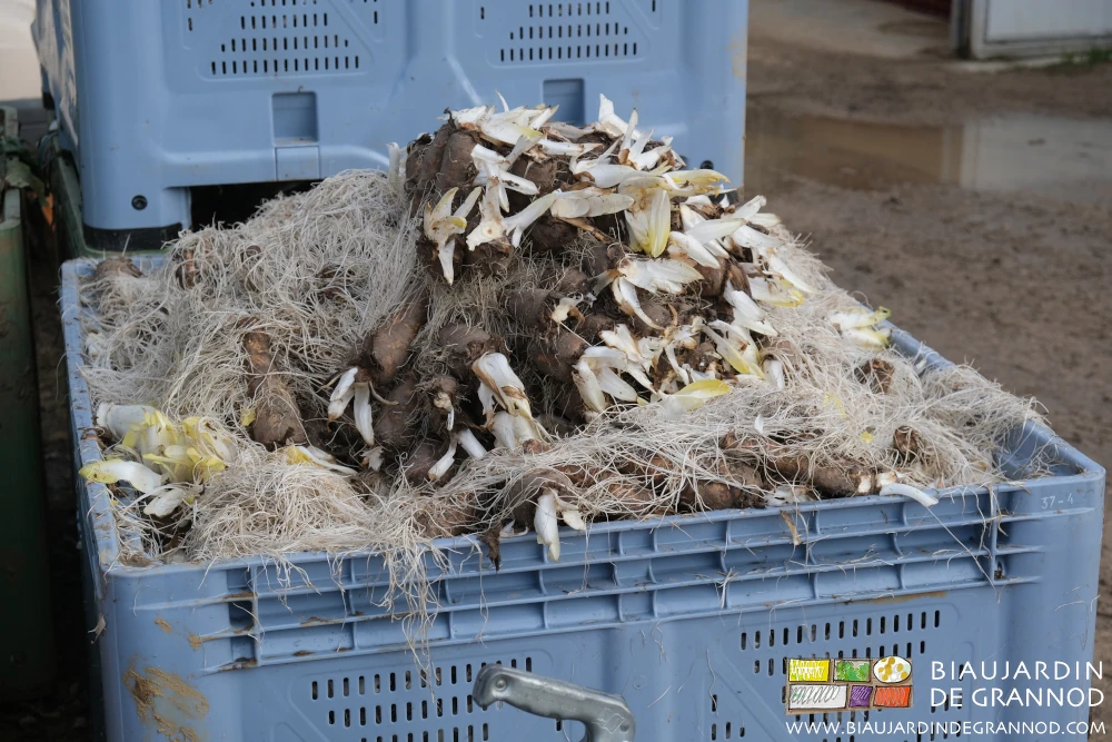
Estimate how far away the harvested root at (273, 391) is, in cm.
212.5
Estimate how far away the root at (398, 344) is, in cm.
224.3
